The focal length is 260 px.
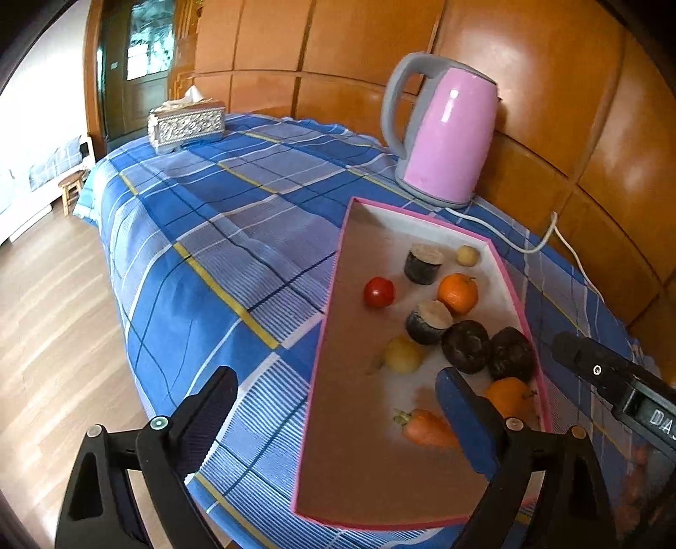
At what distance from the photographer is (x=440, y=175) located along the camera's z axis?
34.2cm

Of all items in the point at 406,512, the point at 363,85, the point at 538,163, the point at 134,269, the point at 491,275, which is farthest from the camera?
the point at 363,85

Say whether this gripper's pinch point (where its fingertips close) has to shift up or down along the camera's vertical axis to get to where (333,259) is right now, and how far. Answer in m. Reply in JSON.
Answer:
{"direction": "up", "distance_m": 0.068}

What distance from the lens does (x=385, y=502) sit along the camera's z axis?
4.48 inches

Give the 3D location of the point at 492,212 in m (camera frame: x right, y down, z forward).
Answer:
(0.302, -0.158, 0.419)

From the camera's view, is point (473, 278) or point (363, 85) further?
point (363, 85)

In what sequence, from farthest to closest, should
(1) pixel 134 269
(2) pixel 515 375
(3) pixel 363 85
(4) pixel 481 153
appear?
1. (3) pixel 363 85
2. (4) pixel 481 153
3. (1) pixel 134 269
4. (2) pixel 515 375

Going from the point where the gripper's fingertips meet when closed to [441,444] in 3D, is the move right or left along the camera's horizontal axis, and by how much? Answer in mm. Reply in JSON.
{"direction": "right", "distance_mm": 65}

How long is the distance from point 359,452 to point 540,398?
0.500ft

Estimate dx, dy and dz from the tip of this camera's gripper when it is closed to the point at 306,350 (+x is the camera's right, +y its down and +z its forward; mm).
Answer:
(-20, 4, 45)

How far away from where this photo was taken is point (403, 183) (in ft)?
1.27

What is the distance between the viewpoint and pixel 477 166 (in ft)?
1.08

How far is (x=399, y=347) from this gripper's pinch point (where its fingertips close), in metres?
0.06

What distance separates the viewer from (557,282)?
0.33 meters

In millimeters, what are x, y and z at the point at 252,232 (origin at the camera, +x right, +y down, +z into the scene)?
(-85, -63, 252)

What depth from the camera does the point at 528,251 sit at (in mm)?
337

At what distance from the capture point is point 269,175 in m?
0.36

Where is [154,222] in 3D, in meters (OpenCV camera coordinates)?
(-0.215, -0.085, 0.245)

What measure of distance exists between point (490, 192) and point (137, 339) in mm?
651

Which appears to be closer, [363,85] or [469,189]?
[469,189]

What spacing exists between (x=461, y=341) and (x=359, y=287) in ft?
0.32

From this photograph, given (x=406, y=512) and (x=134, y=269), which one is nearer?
(x=406, y=512)

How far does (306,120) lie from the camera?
0.63 metres

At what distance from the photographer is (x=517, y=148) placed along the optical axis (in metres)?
0.37

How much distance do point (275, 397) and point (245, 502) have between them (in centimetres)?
8.6

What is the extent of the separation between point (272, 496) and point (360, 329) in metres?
0.14

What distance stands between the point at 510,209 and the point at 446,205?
21.7 centimetres
